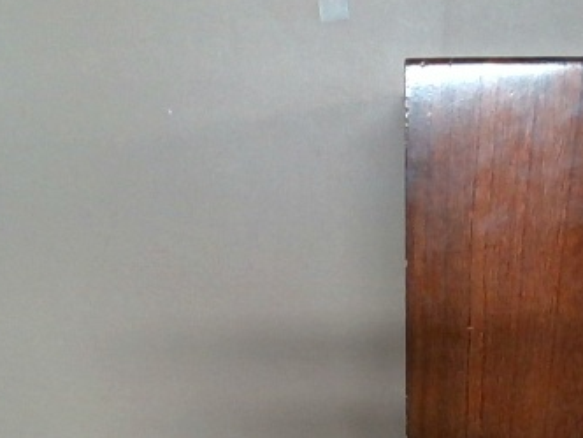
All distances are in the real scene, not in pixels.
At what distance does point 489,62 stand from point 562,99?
0.148 feet

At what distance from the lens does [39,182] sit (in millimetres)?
634

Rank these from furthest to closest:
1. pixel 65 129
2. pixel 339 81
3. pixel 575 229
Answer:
1. pixel 65 129
2. pixel 339 81
3. pixel 575 229

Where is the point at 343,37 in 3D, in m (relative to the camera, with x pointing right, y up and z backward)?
(0.045, 0.151, -0.585)

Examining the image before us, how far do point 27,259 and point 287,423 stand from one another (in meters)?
0.277

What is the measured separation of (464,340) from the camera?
1.249 feet

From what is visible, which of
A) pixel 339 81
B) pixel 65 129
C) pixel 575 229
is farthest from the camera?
pixel 65 129

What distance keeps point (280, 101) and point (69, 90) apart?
182 mm

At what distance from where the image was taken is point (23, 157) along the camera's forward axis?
63.4 cm

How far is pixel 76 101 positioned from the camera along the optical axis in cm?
62.3

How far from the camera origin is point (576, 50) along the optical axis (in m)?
0.556

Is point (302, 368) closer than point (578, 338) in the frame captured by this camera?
No

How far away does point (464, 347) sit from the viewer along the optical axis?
38.1cm

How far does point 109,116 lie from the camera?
24.40 inches

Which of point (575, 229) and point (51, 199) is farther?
point (51, 199)

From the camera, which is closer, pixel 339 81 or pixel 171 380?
pixel 339 81

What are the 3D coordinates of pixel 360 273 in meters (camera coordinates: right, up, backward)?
(0.062, -0.048, -0.598)

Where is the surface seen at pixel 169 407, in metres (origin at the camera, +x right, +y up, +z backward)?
(-0.112, -0.174, -0.635)

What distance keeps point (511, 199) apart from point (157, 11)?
0.369 metres

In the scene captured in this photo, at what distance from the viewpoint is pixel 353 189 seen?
593 mm

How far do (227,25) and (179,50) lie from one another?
0.150 feet

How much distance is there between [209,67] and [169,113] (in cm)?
5.3

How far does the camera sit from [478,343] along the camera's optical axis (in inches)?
14.94
